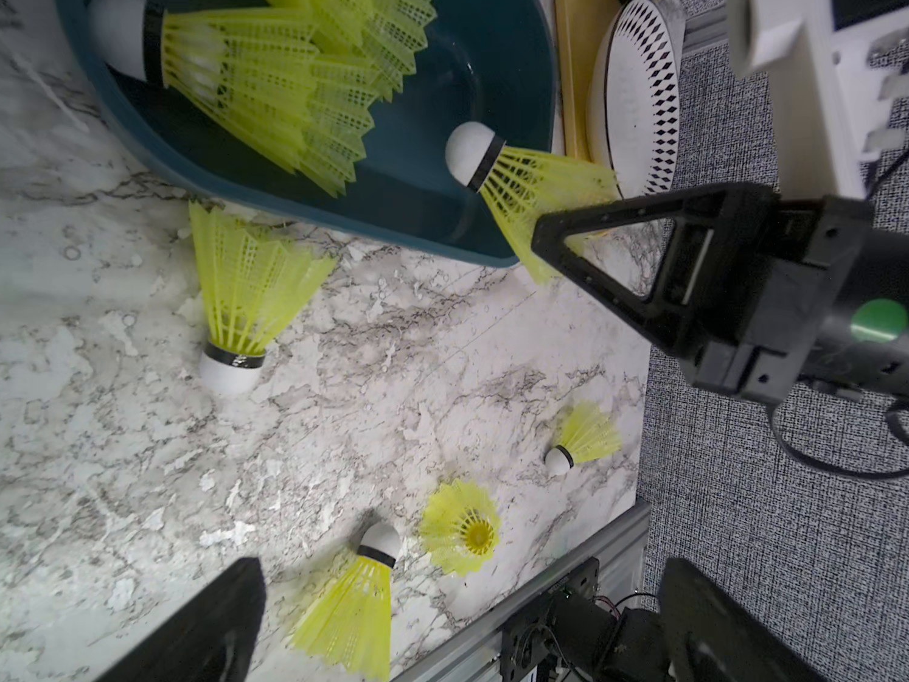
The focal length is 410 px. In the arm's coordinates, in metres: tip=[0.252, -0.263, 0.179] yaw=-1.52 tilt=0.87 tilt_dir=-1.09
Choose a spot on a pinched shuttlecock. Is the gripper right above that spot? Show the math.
Pinched shuttlecock: pixel (460, 519)
Spot straight below the gripper: (215, 417)
Offset right in the picture ≈ 0.164 m
Offset up in the picture ≈ -0.114 m
Picture right, in the arm's axes = (cos(yaw), sin(yaw)) = (cos(-1.52), sin(-1.52)) = (0.051, -0.999)
Picture up, in the arm's axes = (-sin(yaw), cos(yaw)) = (0.999, 0.051)
Move = offset right × picture right + offset up × picture up = 0.164 × (0.051, -0.999) + (-0.114) × (0.999, 0.051) = (-0.106, -0.170) m
Goal = tip + move = (0.252, -0.263) + (-0.106, -0.170) = (0.146, -0.433) m
Length of the move = √((-0.106)² + (-0.170)²) = 0.200 m
Lined up (within 0.02 m)? 0.200 ≥ 0.02, so no
